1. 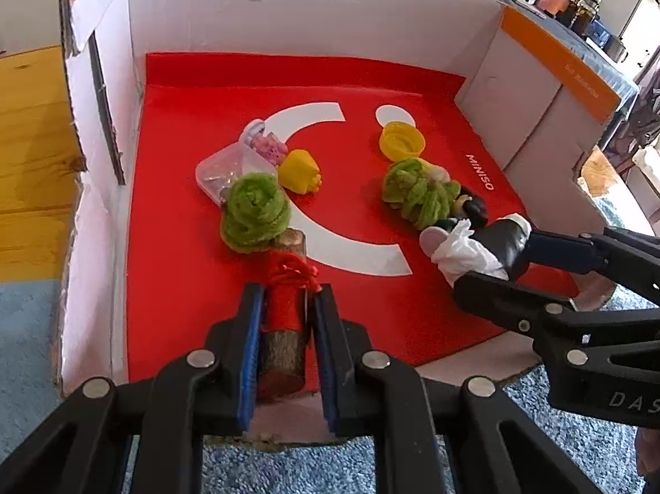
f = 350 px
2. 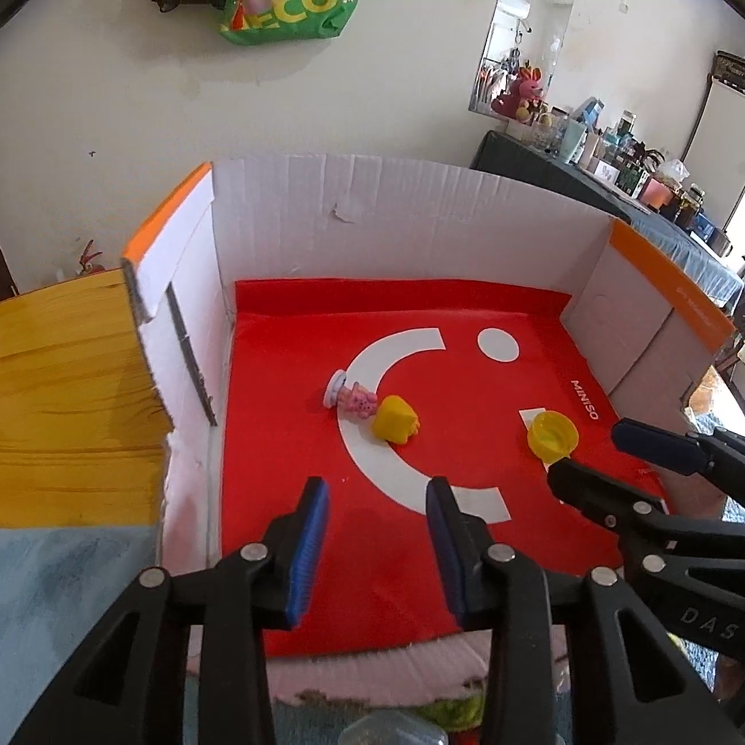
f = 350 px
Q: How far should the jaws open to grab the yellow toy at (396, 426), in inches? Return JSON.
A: {"result_in": 0.9}
